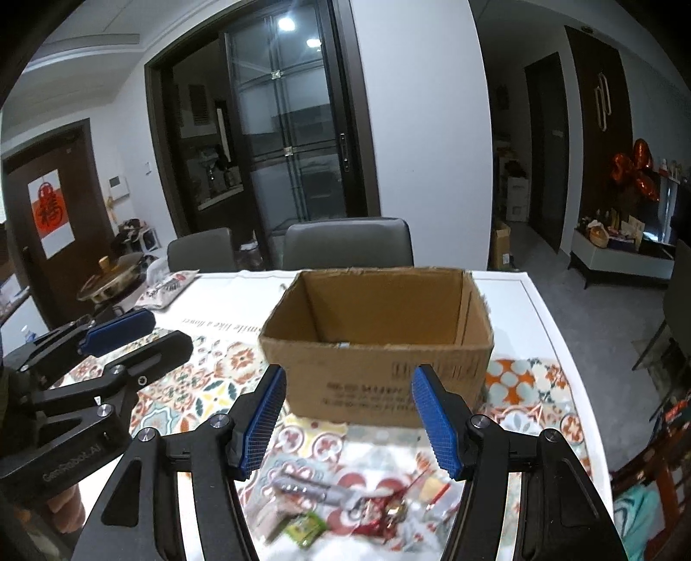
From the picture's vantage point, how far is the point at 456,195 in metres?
1.198

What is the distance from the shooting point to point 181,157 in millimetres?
1583

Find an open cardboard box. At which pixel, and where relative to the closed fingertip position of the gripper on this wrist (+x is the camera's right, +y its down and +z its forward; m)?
(375, 358), offset (0.023, 0.018, 0.106)

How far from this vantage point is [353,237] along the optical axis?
718 millimetres

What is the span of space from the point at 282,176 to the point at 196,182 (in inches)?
64.61

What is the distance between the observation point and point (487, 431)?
0.071m

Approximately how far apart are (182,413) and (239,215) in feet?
8.194

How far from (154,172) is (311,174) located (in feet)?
4.208

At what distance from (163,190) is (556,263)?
11.194 feet

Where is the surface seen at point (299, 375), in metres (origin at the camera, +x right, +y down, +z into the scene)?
(-0.054, 0.084, 0.275)

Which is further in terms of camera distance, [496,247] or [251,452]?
[496,247]

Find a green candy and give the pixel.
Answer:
[306,526]

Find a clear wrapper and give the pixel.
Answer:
(432, 496)

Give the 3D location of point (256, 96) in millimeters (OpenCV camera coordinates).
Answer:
(-552, -1195, 1178)

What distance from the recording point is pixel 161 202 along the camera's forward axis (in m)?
1.591

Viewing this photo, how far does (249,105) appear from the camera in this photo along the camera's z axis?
3.992ft

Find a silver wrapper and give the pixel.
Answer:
(311, 485)

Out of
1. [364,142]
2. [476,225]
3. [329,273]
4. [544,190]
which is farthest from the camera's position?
[544,190]

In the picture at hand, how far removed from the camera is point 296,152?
4.447 feet

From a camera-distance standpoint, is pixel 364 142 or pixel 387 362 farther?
pixel 364 142

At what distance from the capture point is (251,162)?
4.727ft
